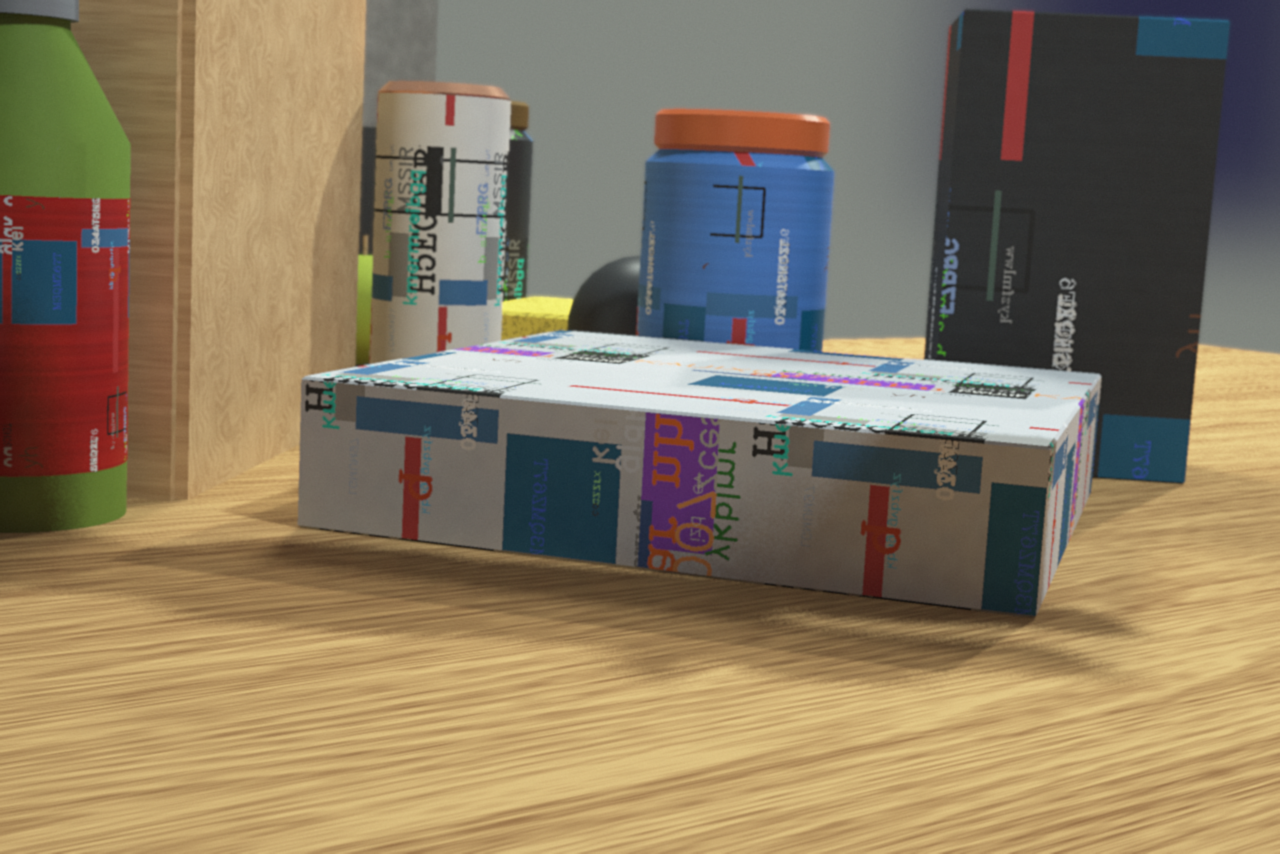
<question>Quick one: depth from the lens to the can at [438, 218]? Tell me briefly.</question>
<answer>Roughly 67.9 centimeters.</answer>
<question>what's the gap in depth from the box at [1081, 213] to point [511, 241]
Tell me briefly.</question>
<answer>Around 28.9 centimeters deeper.</answer>
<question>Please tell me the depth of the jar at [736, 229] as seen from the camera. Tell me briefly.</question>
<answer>64.0 centimeters from the camera.</answer>
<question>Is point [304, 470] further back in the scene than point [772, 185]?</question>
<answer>nope</answer>
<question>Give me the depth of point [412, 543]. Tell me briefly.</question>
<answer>Roughly 46.9 centimeters.</answer>
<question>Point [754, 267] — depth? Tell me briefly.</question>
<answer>I'd say 64.3 centimeters.</answer>
